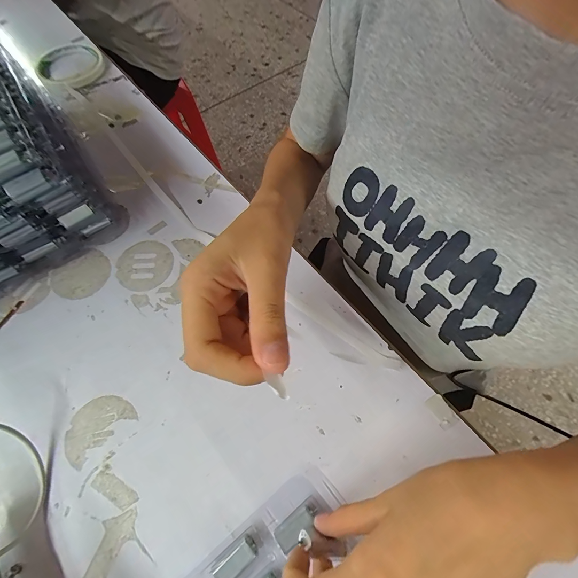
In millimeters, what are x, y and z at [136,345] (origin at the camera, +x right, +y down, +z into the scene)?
(-134, 50, 266)

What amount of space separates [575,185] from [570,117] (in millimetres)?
30

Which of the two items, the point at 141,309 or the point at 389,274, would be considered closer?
the point at 389,274

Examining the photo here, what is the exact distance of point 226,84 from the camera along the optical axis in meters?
1.508

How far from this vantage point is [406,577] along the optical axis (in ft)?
0.445

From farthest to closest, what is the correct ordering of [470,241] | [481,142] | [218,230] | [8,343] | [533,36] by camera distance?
1. [218,230]
2. [8,343]
3. [470,241]
4. [481,142]
5. [533,36]

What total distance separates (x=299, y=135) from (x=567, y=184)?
0.222 m

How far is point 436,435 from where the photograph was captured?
23.6 centimetres

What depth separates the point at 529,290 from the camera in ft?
0.567

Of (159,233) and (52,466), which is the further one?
(159,233)

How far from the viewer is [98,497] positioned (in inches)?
8.64

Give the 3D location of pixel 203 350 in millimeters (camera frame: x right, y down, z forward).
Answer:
(-39, 28, 138)

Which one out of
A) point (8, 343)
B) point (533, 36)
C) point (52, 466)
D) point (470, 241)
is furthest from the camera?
point (8, 343)

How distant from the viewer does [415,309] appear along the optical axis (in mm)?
239

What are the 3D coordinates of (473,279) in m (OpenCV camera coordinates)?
(0.117, -0.006, 0.193)

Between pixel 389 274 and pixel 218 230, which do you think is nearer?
pixel 389 274

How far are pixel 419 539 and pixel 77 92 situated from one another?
0.555 m

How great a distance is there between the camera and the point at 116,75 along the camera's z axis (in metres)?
0.409

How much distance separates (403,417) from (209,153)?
117.5cm

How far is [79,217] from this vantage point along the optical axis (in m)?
0.272

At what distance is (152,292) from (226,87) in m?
1.585

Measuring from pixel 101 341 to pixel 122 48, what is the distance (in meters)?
0.679

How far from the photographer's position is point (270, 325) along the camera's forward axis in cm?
14.3
